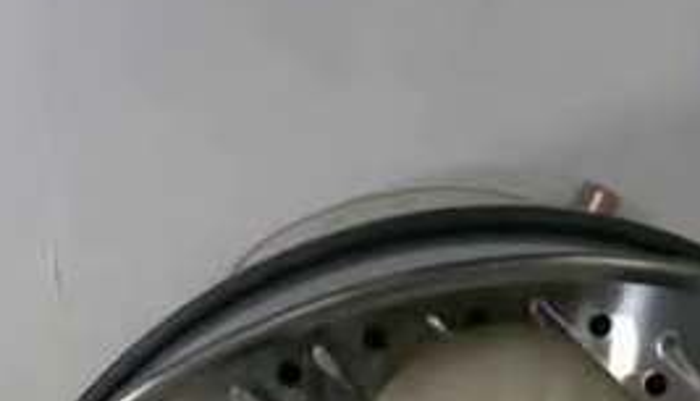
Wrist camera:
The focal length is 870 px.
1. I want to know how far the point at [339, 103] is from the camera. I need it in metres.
0.38
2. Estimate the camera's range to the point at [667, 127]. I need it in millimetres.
383
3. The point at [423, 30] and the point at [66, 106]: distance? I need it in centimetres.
15
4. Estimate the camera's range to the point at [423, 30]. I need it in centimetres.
38
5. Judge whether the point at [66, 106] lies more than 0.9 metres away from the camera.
Nope
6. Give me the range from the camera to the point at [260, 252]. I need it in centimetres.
37
